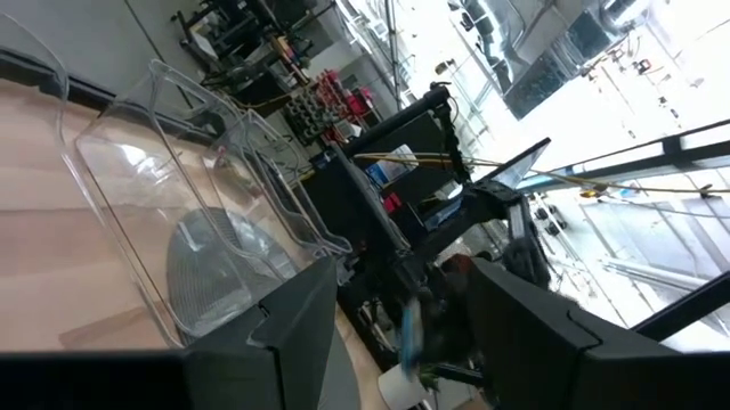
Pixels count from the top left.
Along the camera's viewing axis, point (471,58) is 14.5 ft out.
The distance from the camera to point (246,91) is 12.5 ft.
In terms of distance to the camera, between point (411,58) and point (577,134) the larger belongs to point (411,58).
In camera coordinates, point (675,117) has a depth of 9.6 ft.
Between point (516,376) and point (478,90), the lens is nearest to point (516,376).
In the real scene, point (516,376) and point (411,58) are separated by 15.5 ft, point to point.
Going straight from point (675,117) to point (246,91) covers 12.6 ft.
